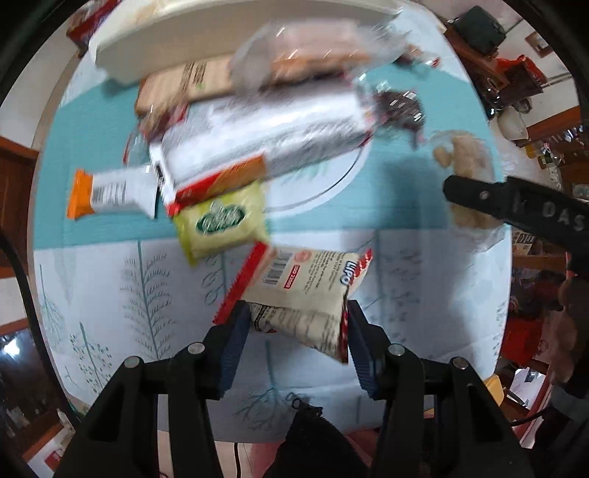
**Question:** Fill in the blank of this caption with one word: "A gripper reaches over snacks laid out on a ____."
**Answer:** Table

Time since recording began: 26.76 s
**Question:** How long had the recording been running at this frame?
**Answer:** 26.76 s

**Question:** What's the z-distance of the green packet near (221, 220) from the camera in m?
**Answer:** 0.152

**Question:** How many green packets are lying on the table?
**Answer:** There is one green packet.

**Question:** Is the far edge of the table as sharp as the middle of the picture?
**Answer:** No, the far edge looks blurrier than the middle.

